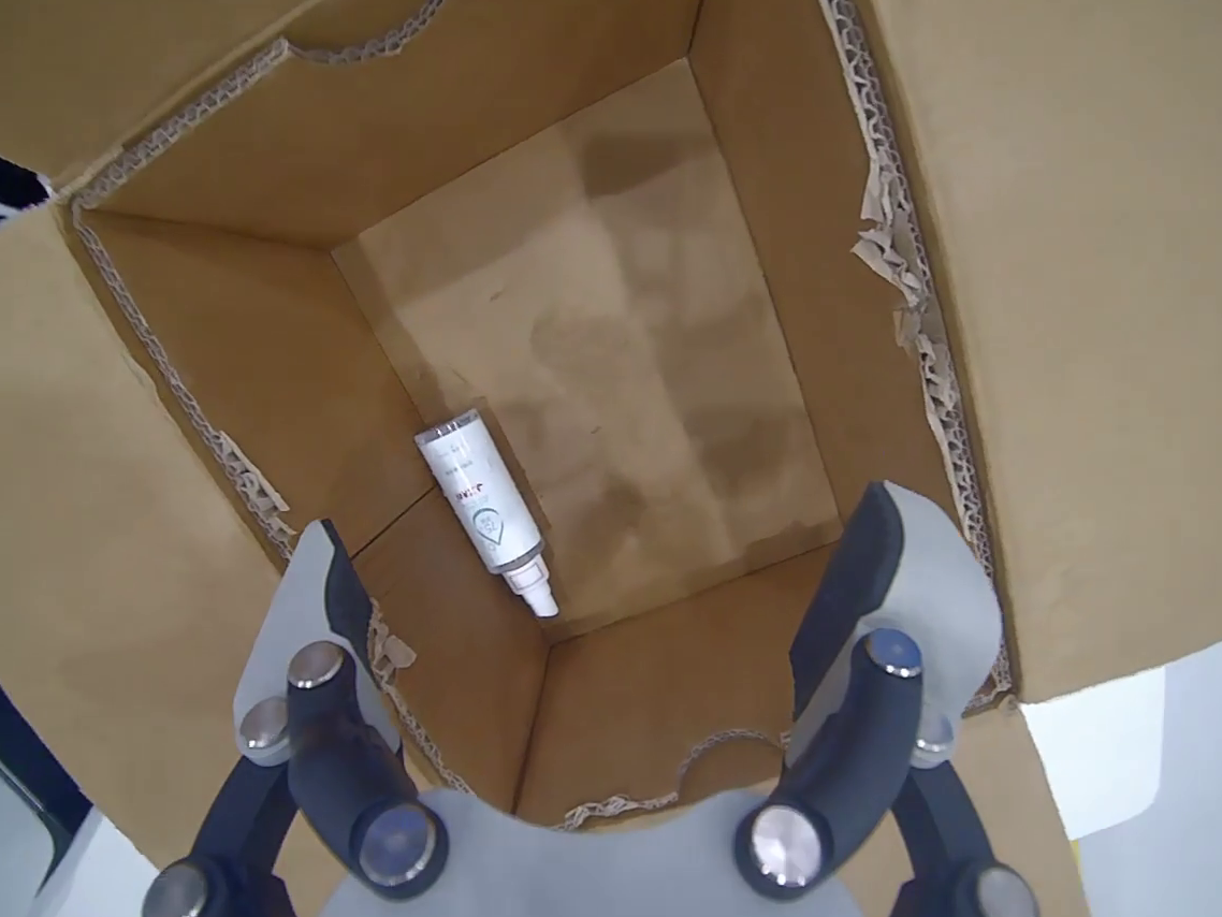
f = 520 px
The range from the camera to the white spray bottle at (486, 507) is 30.4 cm.
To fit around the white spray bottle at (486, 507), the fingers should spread 3.8 cm.
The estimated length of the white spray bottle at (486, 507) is 14.0 cm.
